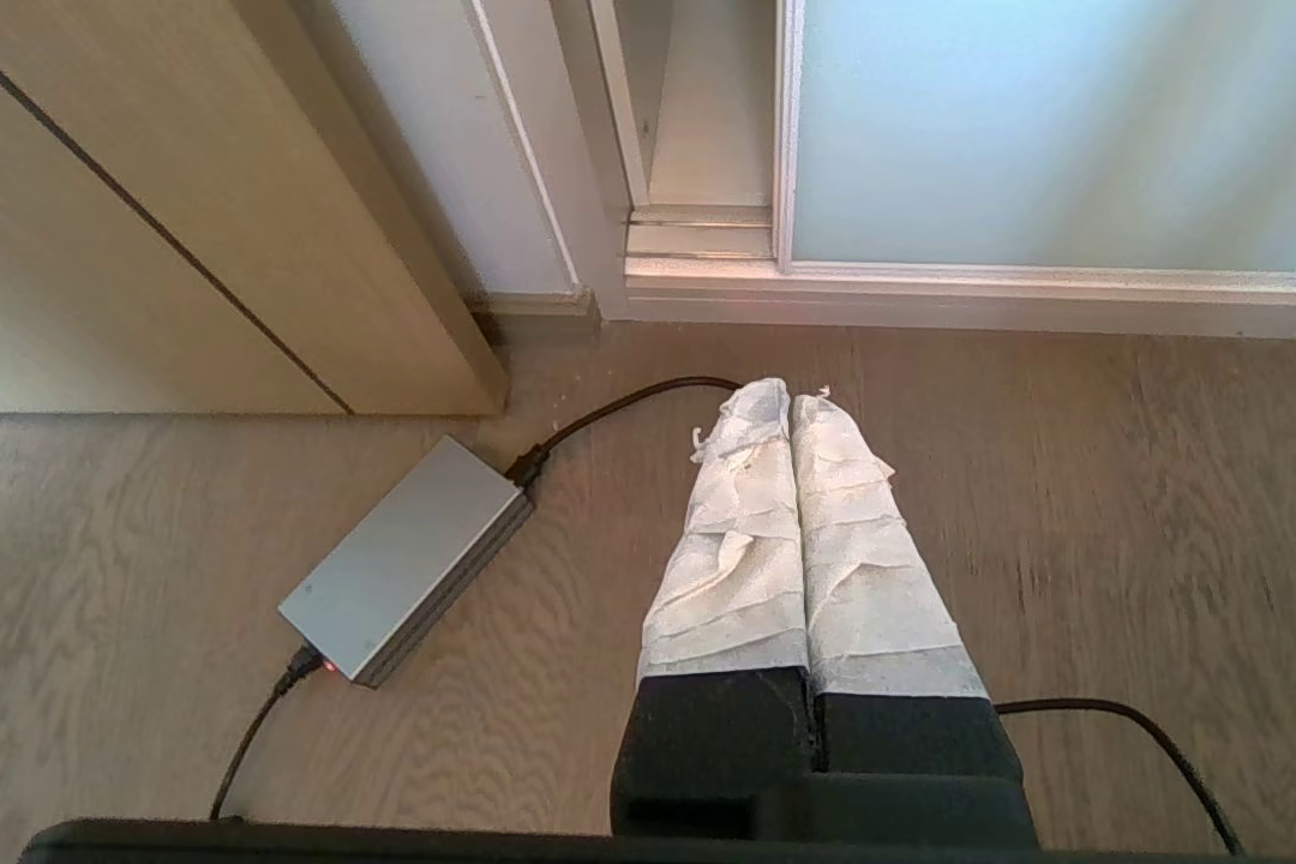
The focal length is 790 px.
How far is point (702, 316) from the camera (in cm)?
84.2
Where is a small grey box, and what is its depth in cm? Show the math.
Pixel: (378, 592)
Edges: (321, 652), (496, 472)
Size in the image = √((496 − 321)² + (652 − 472)²) = 251 px
Real size ≈ 20.7 cm
Distance = focal length × real size ÷ size in the image = 790 × 20.7 ÷ 251 = 65.2 cm
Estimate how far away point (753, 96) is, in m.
0.87
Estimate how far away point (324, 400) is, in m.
0.76
